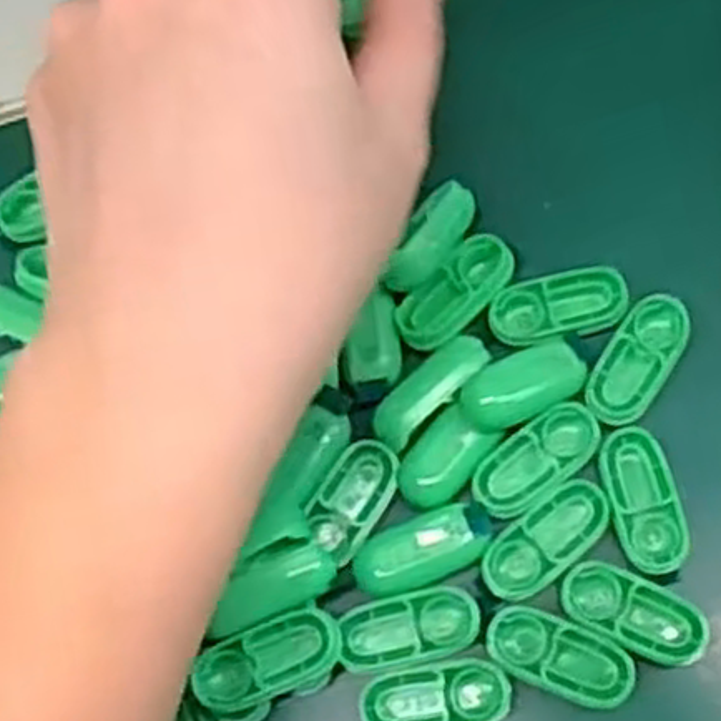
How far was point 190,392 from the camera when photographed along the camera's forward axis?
0.707 ft

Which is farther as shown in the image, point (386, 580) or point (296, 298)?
point (386, 580)

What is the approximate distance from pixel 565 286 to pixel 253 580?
0.339ft

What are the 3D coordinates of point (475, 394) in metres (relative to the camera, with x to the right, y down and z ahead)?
(0.027, 0.008, 0.284)

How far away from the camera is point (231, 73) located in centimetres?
22.1

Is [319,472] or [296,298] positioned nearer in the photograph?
[296,298]

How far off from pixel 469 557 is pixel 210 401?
3.71 inches

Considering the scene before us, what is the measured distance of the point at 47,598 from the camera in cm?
21.6

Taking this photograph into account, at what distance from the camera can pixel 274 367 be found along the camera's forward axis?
0.22 metres

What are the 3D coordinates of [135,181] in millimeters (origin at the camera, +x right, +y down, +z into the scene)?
(-40, -32, 223)

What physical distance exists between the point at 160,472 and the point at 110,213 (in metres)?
0.05

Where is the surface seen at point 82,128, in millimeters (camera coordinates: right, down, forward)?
(-51, -43, 231)

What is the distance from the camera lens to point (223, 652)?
0.27 m

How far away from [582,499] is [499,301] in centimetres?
5.3

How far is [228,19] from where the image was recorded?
221 mm

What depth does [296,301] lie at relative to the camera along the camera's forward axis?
0.22m

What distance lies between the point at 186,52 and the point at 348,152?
3.4 cm

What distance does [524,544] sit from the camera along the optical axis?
0.932 feet

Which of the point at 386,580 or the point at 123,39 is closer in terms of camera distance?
the point at 123,39

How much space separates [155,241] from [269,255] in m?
0.02

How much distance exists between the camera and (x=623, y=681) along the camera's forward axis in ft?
0.89
